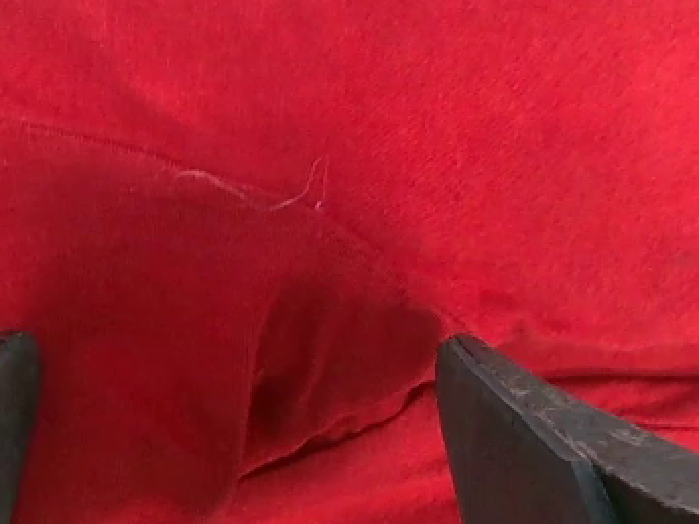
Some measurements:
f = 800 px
larger camera distance point [574, 403] or point [78, 494]: Point [78, 494].
point [490, 246] z-depth: 16.0 centimeters.
estimated depth of point [484, 23]: 14.9 centimeters.
